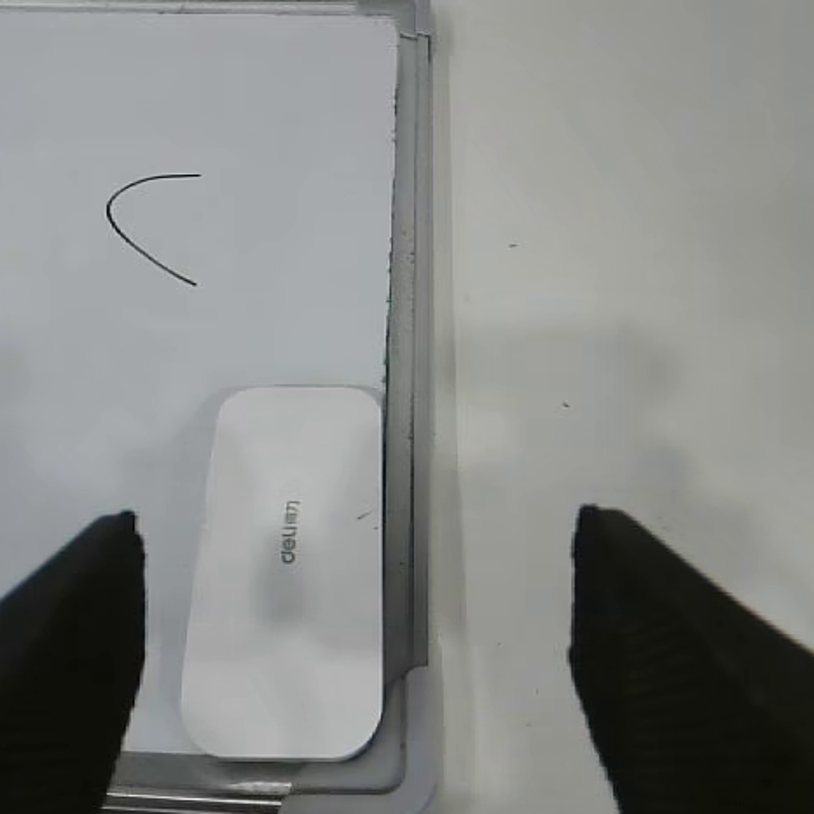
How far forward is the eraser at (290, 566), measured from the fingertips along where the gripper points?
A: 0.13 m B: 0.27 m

A

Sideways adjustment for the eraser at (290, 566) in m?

left by 0.02 m

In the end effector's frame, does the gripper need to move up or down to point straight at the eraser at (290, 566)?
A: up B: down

B

